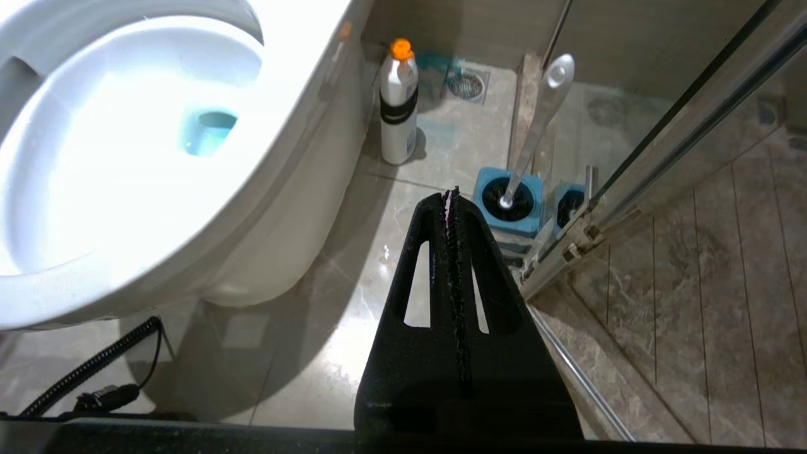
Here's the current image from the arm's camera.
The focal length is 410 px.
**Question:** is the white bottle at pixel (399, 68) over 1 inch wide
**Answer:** Yes

